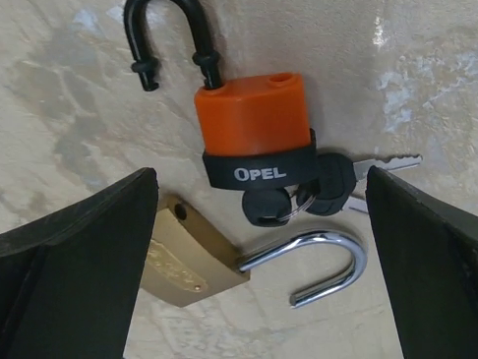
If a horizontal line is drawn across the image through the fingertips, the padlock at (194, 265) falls below it.
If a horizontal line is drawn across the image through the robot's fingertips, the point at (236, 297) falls below it.
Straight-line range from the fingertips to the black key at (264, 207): 0.03 m.
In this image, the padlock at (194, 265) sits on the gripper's left.
